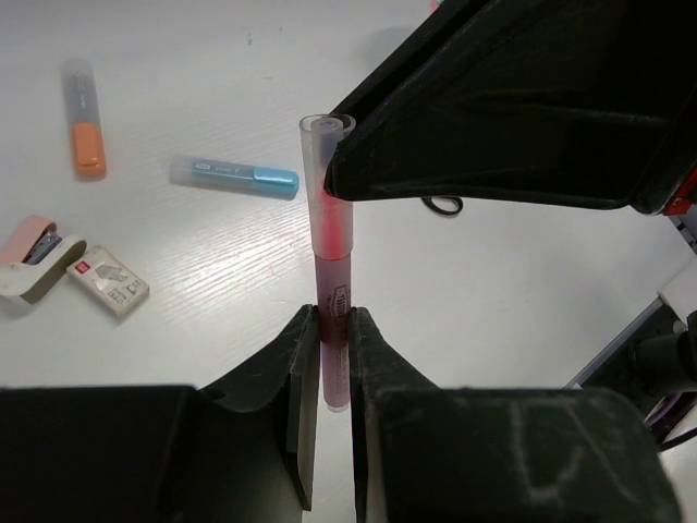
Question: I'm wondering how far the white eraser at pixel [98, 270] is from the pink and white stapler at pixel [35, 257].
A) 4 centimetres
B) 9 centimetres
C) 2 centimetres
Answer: A

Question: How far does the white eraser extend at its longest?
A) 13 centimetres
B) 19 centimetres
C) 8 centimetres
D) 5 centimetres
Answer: D

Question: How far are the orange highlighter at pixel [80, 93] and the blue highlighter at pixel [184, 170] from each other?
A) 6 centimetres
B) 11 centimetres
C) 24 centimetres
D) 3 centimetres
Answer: B

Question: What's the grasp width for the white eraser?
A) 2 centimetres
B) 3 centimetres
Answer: B

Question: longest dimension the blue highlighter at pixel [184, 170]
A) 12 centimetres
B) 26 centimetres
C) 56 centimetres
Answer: A

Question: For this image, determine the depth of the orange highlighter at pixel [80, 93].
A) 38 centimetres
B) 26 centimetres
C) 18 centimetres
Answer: A

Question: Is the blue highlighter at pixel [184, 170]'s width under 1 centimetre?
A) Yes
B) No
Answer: B

